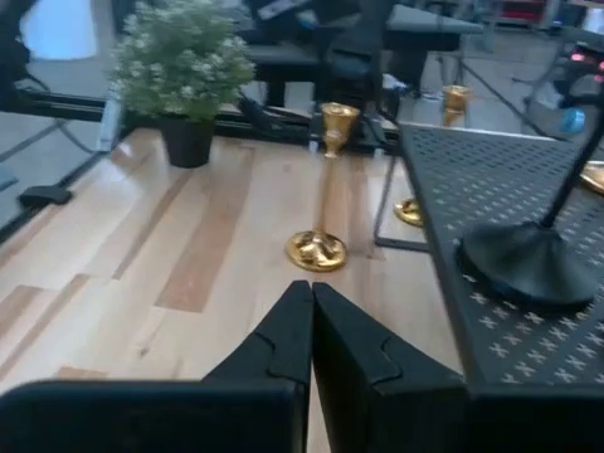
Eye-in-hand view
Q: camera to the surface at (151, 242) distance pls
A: 17.3 in
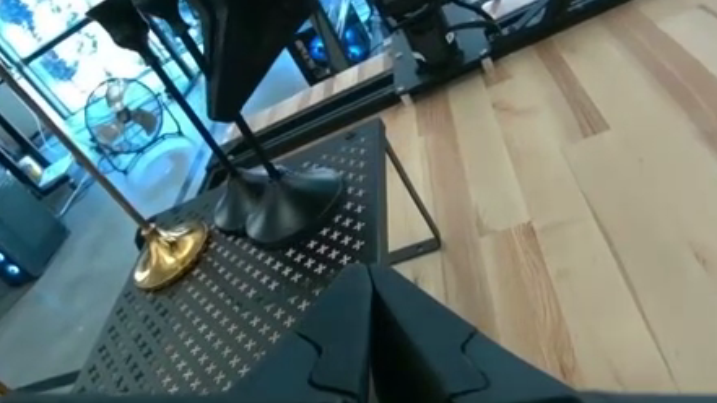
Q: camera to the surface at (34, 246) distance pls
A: 130.9 in
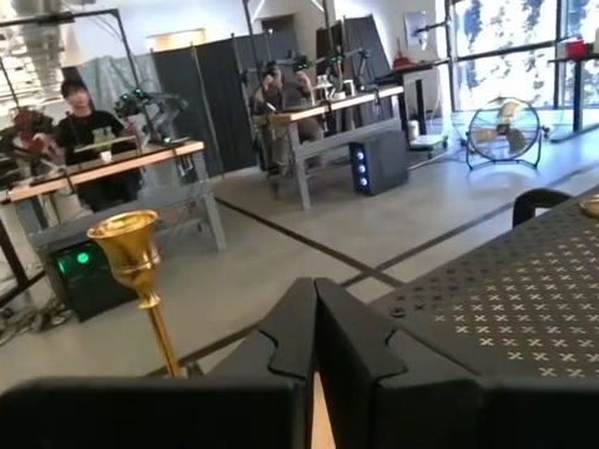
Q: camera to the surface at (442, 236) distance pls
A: 105.8 in
